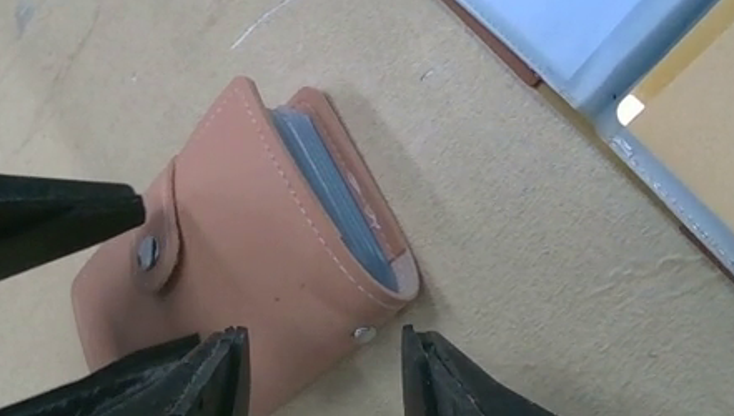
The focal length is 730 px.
please estimate depth for the spot at (601, 262)
Answer: 0.160 m.
What's the depth to the spot at (109, 45)?
Answer: 0.279 m.
Would you say the spot at (698, 137) is behind the spot at (488, 252), depth-wise, from the camera's view?
Answer: Nope.
Depth reading at the spot at (232, 411)?
Answer: 0.129 m.
How far off is the spot at (120, 212) from whoever took this picture?
Answer: 0.188 m.
Please tell me the depth of the spot at (252, 255) as seen from the camera.
Answer: 0.184 m.
How long would a straight line from the spot at (252, 255) to the spot at (109, 45) be?
Answer: 0.141 m.
